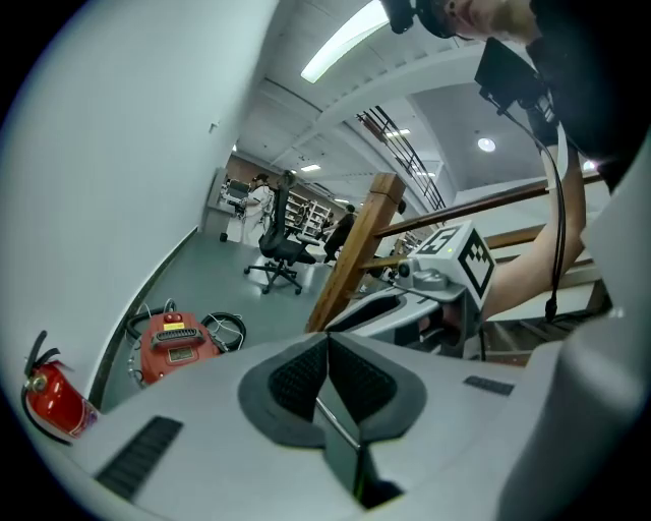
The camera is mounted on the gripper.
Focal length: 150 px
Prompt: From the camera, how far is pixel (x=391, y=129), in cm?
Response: 287.0 cm

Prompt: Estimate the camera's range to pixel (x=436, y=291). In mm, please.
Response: 123 mm

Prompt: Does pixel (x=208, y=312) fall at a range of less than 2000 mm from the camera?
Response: yep

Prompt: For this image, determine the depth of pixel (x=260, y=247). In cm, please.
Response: 142.5 cm

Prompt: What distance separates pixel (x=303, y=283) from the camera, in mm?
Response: 2013 mm

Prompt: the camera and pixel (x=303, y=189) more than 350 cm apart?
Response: yep

